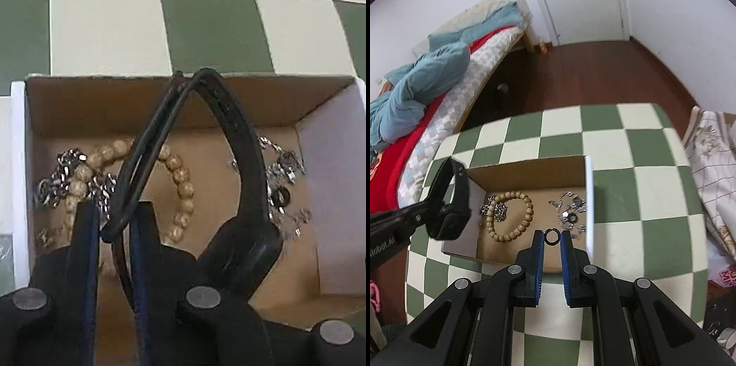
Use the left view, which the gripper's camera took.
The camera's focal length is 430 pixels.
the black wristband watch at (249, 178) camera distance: 14cm
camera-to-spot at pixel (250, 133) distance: 14cm
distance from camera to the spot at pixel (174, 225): 25cm
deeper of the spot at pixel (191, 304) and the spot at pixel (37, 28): the spot at pixel (37, 28)
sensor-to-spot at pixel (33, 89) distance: 18cm
